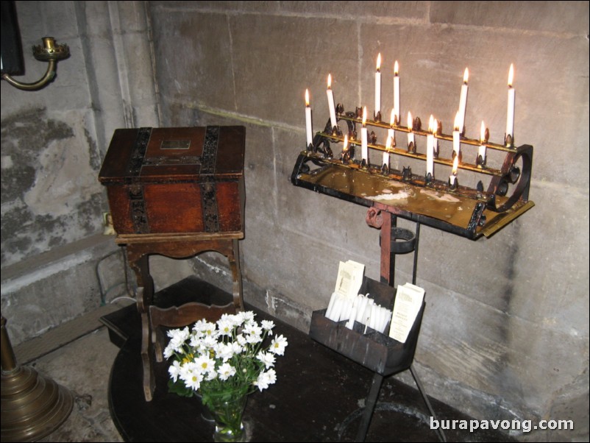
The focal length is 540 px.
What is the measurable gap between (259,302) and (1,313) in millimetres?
1572

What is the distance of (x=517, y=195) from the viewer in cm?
184

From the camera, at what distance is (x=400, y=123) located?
224 centimetres

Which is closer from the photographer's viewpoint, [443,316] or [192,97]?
[443,316]

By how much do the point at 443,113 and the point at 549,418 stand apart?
1324 mm

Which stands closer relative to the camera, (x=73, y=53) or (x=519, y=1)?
(x=519, y=1)

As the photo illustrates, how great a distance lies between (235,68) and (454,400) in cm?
200

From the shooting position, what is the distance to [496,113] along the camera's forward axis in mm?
1958

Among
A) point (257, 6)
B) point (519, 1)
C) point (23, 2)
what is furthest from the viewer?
point (23, 2)

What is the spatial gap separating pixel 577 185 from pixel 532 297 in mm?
489

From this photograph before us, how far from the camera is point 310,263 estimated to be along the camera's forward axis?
295 cm

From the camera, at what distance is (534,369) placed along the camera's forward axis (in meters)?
2.18

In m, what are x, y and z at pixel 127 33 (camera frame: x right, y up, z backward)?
(-1.01, 1.13, -3.22)

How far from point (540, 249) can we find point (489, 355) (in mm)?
567

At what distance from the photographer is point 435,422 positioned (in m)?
2.29

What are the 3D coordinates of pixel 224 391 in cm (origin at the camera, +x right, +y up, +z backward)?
(-27, -65, -204)

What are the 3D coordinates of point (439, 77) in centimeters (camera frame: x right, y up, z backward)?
(56, 56, -207)

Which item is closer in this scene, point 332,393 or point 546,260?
point 546,260

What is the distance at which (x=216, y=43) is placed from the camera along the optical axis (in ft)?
9.43

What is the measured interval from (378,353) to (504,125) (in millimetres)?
971

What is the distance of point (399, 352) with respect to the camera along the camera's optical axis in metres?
2.07

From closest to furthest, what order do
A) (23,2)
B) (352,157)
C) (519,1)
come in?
(519,1), (352,157), (23,2)

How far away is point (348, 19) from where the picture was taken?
7.50 ft
